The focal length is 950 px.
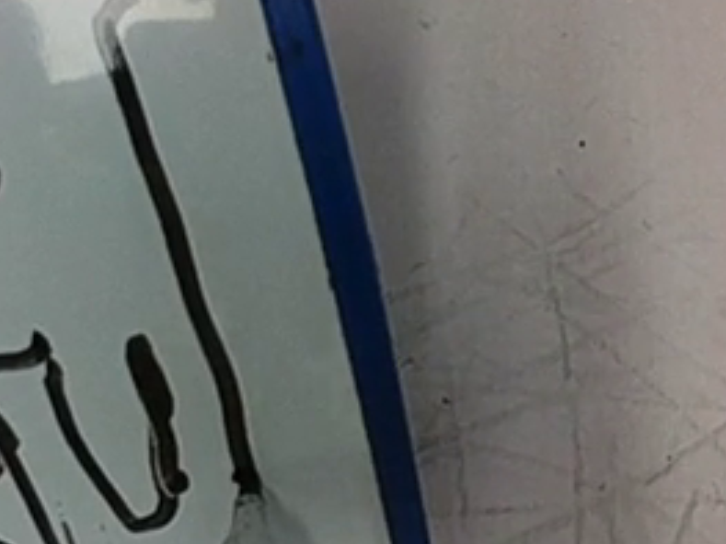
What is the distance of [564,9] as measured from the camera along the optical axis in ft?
0.928

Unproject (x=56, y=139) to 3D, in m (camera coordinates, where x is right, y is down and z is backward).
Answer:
(-0.036, -0.016, -0.107)

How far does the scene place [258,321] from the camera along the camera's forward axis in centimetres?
11.8

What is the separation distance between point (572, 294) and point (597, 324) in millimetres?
10

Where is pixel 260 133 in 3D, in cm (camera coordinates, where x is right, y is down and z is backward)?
(-1.2, -1.6, -10.8)

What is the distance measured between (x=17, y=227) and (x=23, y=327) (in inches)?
0.56

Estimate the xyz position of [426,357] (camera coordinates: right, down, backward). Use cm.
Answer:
(1.6, 2.1, -23.2)

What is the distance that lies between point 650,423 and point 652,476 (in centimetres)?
1.3

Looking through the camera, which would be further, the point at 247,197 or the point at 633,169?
the point at 633,169

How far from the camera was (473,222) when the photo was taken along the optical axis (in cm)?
24.9

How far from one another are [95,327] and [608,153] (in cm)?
17.5

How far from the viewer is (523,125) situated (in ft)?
0.862

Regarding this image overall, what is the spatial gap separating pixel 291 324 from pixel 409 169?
0.483 ft

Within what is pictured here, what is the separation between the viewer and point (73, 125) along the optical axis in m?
0.106

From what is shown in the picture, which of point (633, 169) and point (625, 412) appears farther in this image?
point (633, 169)

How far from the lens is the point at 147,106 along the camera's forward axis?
0.347 feet

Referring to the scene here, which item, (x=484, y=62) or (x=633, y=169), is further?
(x=484, y=62)

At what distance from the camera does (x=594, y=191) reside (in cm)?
24.9

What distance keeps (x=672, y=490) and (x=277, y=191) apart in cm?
14.0

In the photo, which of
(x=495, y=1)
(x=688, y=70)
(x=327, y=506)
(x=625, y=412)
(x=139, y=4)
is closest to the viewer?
(x=139, y=4)

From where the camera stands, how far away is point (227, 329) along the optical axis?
119 millimetres

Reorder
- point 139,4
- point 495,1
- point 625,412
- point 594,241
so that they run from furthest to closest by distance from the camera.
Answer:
point 495,1 > point 594,241 > point 625,412 > point 139,4

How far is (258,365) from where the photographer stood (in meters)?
0.121
